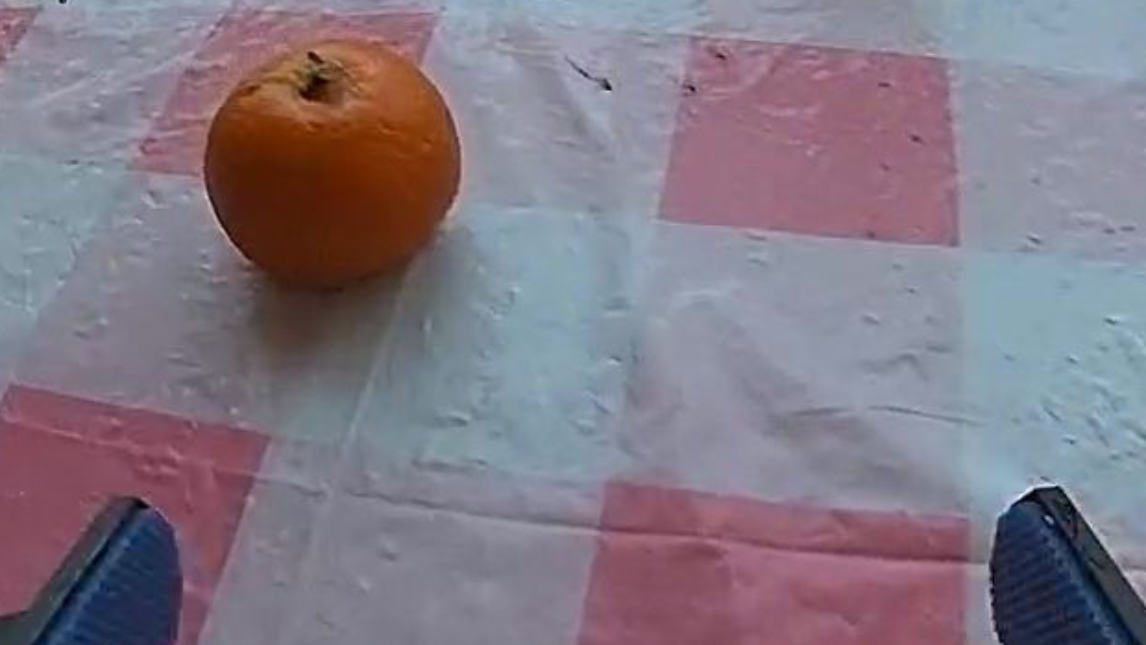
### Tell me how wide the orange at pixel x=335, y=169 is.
Around 4.5 cm.

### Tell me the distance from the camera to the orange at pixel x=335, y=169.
Around 18.4 cm.

